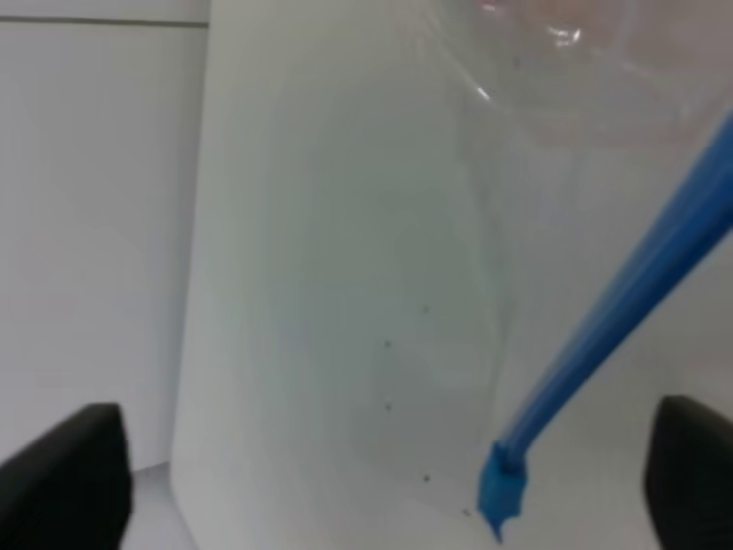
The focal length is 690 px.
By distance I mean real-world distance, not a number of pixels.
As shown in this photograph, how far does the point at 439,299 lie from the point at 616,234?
75 mm

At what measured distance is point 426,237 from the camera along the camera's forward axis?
24.0 cm

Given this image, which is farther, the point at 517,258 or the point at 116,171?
the point at 116,171

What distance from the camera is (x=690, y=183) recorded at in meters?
0.166

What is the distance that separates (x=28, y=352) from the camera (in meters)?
0.534

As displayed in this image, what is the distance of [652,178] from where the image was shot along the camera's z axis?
0.172 m

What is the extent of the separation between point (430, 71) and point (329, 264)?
100 mm

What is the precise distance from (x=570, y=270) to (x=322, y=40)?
0.443 ft

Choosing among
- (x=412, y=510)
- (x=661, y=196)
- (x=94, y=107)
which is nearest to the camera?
(x=661, y=196)

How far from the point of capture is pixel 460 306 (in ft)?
0.765

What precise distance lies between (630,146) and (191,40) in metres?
0.334

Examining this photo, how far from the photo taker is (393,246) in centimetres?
25.5

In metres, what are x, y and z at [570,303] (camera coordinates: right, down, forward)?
(0.057, 0.009, 0.196)

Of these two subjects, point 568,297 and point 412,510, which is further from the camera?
point 412,510

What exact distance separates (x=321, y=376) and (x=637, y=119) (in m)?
0.192

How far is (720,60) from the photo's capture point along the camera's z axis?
0.156 m

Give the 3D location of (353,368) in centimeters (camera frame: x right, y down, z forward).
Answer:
(-0.5, 4.2, 29.7)

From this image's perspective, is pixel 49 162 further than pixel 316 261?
Yes

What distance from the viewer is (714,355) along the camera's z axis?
0.536 feet

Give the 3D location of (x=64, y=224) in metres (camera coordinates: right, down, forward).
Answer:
(-0.206, -0.032, 0.482)

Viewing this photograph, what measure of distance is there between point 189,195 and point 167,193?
15 millimetres

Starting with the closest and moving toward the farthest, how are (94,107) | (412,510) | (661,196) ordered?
(661,196)
(412,510)
(94,107)

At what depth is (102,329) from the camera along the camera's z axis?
21.63 inches
